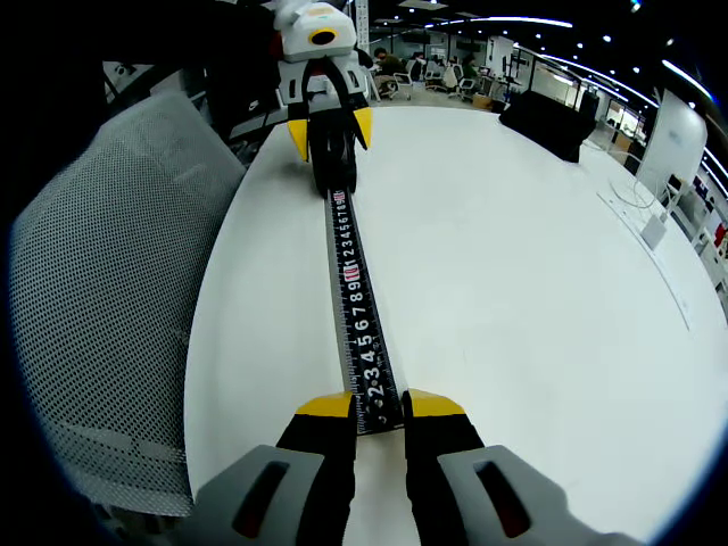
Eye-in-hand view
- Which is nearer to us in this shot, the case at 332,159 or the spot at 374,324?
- the spot at 374,324
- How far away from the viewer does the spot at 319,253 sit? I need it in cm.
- ~19.6 cm
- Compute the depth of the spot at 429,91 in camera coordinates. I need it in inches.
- ~138.3 in
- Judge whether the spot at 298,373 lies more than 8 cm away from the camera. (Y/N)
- Y
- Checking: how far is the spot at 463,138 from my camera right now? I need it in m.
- ~0.361 m
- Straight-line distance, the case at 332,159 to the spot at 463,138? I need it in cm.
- ~29.1 cm
